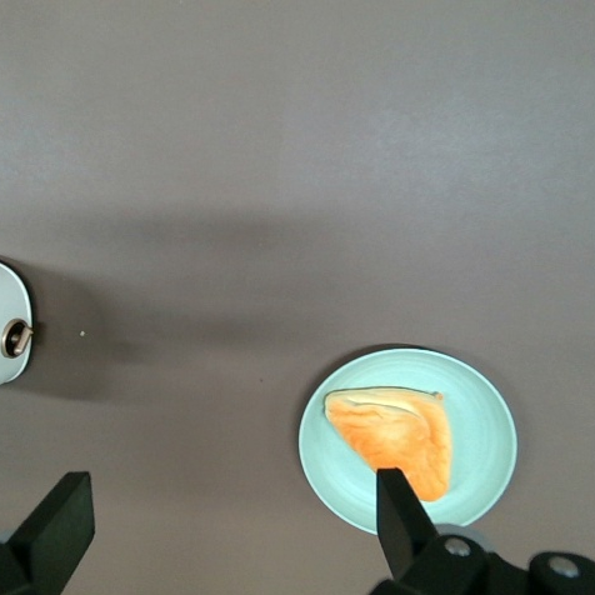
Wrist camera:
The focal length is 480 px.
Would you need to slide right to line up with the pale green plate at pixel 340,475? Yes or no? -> Yes
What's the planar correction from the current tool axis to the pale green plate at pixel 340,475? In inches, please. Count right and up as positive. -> (3, -6)
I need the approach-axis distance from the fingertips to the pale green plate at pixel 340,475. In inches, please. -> 12
